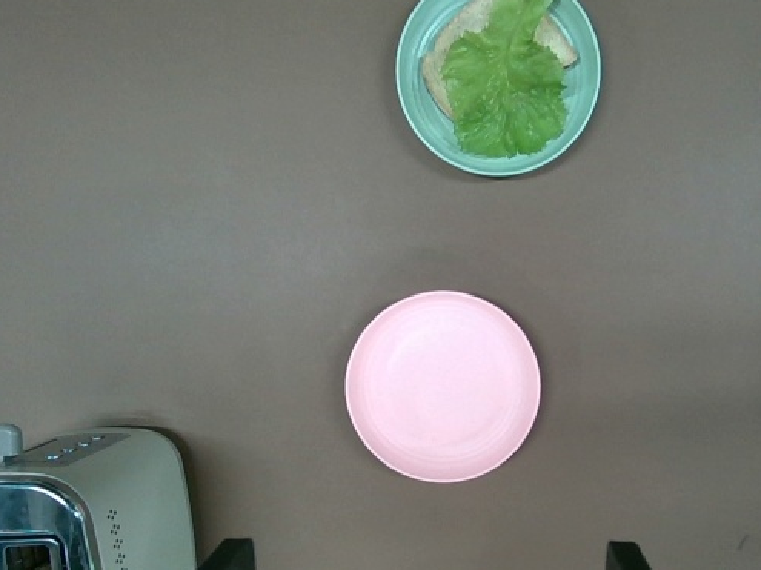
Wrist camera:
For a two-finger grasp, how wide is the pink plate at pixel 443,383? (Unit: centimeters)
19.8 cm
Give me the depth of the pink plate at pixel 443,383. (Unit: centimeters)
62.4 cm
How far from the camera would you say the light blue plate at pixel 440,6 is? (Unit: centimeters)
57.0 cm
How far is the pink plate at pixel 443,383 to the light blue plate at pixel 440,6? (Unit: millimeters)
369 mm
